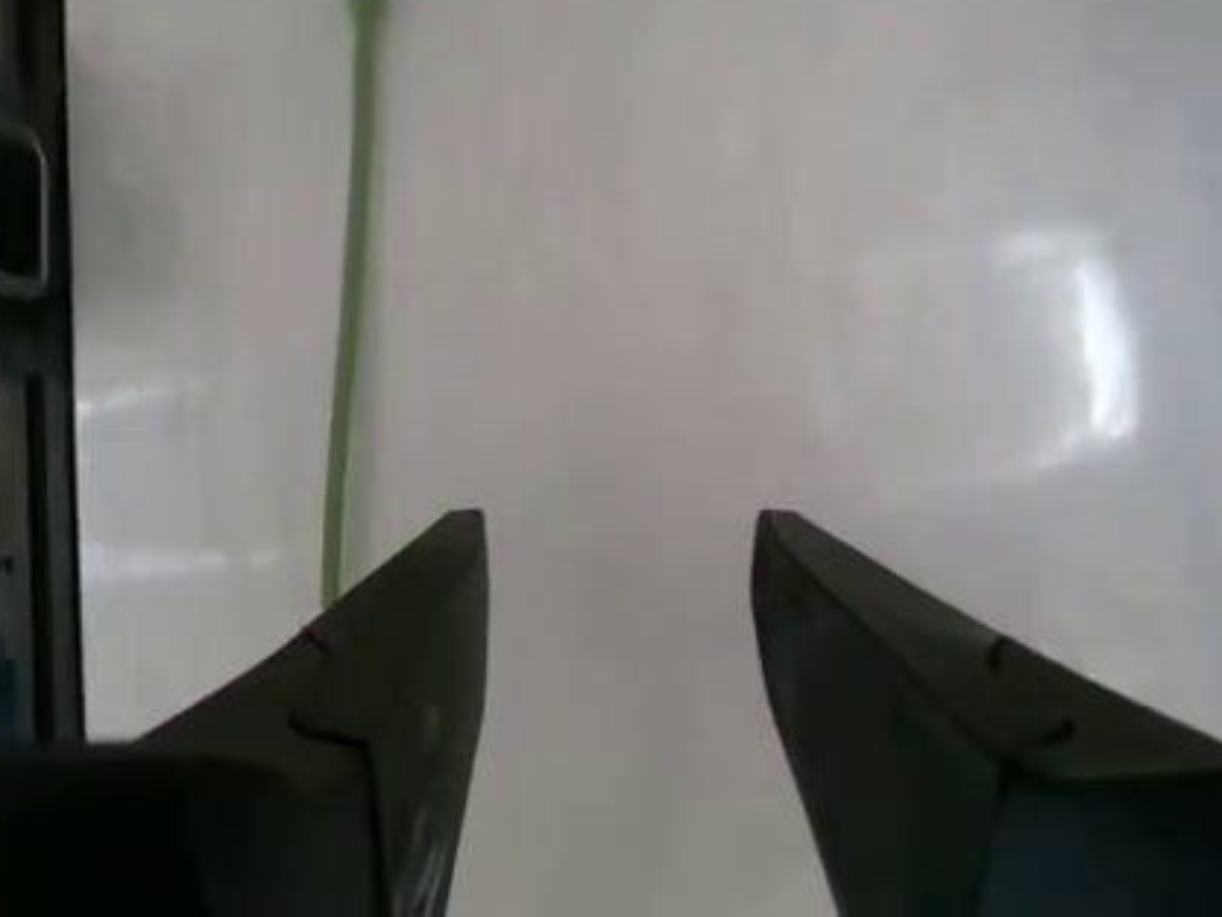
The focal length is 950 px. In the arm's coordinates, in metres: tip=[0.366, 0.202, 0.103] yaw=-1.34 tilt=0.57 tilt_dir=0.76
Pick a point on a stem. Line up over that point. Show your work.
Stem: pixel (353, 244)
Spot straight below the gripper: (728, 538)
Gap right in the picture ~ -0.087 m
Gap up in the picture ~ 0.070 m
Picture right, in the arm's axes = (cos(yaw), sin(yaw)) = (cos(-1.34), sin(-1.34)) = (0.229, -0.973)
Picture up, in the arm's axes = (-sin(yaw), cos(yaw)) = (0.973, 0.229)
Move = gap right * picture right + gap up * picture up = -0.087 * (0.229, -0.973) + 0.070 * (0.973, 0.229) = (0.048, 0.101) m
Goal = tip + move = (0.366, 0.202) + (0.048, 0.101) = (0.414, 0.303) m
Length of the move = sqrt(0.048**2 + 0.101**2) = 0.112 m
Lined up before the move (within 0.02 m)? 0.112 >= 0.02, so no
